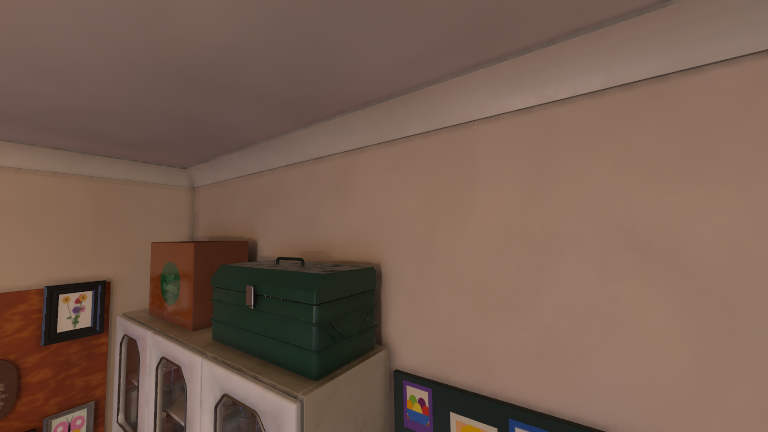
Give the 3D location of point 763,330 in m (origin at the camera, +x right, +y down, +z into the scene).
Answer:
(0.583, 0.176, 0.444)

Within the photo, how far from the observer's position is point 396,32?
51.9 cm

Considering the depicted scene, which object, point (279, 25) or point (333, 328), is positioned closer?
point (279, 25)

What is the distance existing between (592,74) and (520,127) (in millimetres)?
154

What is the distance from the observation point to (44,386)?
3.680 feet

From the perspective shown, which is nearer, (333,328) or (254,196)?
(333,328)

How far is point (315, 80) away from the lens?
2.213ft

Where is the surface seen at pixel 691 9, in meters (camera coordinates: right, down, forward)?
(0.487, -0.327, 0.457)

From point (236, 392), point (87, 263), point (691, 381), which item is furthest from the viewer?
point (87, 263)

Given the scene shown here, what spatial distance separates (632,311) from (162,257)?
1488 millimetres

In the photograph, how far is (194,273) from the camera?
3.282 ft

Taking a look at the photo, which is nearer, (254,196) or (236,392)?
(236,392)

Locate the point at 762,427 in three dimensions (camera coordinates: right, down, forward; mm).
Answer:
(577, 322, 440)

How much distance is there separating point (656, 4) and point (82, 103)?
1278mm

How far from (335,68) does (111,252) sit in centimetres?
140.7

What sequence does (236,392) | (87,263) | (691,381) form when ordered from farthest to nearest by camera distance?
1. (87,263)
2. (236,392)
3. (691,381)

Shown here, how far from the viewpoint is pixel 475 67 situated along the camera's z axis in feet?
2.08

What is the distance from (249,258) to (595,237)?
123.0 centimetres

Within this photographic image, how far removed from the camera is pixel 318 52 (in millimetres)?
572

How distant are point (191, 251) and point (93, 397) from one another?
88.5 cm

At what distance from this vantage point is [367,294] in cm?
79.0

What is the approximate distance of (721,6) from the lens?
446 millimetres

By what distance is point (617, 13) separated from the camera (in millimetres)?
483
